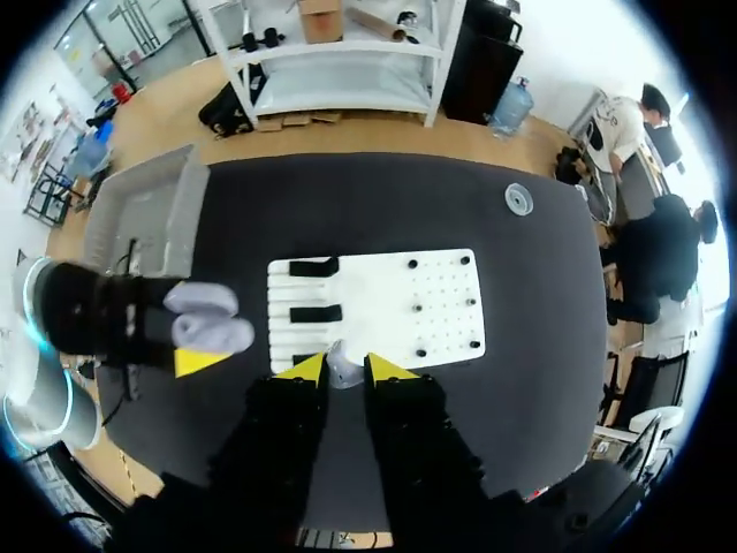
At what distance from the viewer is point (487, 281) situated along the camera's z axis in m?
0.33

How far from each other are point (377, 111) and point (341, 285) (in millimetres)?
1471

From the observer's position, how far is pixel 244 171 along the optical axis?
1.248 ft

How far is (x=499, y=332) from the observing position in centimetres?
30.7

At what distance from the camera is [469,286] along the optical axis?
12.57 inches

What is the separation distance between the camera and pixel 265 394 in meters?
0.07

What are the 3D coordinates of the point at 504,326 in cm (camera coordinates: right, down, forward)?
(22.6, 8.7, 30.9)

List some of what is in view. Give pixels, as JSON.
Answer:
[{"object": "earbud", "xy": [342, 366]}]

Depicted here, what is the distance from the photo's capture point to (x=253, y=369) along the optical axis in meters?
0.30

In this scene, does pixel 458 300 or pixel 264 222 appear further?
pixel 264 222

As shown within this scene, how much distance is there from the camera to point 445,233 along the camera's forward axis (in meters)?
0.34

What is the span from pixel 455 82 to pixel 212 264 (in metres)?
1.61

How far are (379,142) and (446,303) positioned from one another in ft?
4.05

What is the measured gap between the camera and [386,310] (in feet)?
1.03

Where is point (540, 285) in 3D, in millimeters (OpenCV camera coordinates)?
(313, 27, 322)

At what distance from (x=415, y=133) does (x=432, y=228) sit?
124.3 cm

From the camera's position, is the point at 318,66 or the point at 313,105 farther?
the point at 318,66
